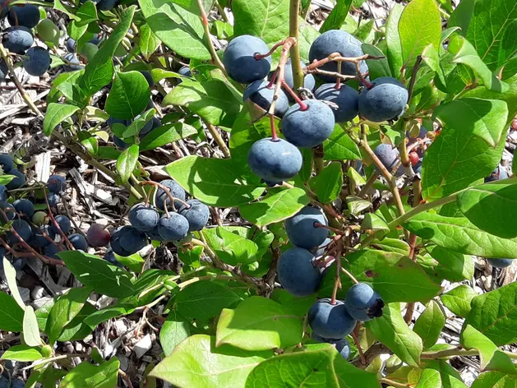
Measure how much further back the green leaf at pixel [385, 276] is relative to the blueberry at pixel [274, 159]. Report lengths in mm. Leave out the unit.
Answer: 39
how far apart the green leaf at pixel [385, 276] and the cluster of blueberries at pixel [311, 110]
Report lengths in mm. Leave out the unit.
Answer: 74
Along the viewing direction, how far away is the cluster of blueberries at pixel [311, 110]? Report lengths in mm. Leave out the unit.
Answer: 258
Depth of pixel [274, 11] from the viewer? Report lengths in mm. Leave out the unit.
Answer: 303
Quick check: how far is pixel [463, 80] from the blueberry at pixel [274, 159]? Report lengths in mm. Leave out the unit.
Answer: 74
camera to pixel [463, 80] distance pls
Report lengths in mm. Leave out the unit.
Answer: 289
